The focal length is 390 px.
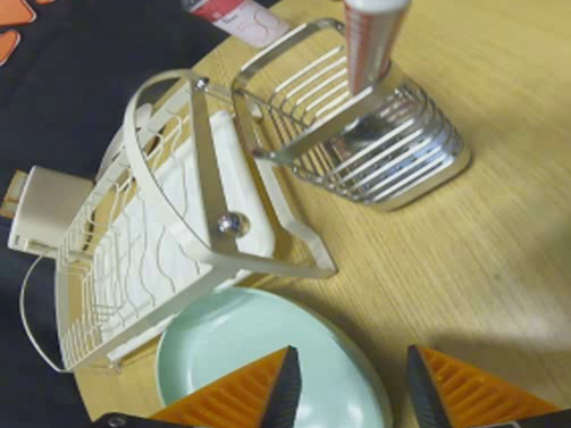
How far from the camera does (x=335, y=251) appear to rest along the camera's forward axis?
0.277 m

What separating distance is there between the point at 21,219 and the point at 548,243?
28.22 inches

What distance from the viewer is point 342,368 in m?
0.213

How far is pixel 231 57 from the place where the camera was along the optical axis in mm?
568

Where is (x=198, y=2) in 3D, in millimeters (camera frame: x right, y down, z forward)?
(-108, -247, 383)

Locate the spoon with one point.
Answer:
(372,38)

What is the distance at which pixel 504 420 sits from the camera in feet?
0.253

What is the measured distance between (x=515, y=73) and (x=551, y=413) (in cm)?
23.7

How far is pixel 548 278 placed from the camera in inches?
6.69

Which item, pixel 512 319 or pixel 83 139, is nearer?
pixel 512 319

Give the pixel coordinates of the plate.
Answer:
(327, 372)

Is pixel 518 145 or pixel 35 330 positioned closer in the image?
pixel 518 145

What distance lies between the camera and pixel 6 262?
0.854m

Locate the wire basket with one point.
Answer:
(384, 145)

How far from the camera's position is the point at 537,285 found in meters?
0.173

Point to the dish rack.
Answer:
[157,225]

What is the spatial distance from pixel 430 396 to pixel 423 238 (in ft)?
0.491

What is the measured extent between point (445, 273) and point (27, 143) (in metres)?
0.813

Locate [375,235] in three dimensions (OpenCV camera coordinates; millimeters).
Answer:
(62, 15, 263)

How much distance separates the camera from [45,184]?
24.34 inches

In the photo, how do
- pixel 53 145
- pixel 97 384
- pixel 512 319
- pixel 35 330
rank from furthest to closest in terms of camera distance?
pixel 35 330, pixel 53 145, pixel 97 384, pixel 512 319
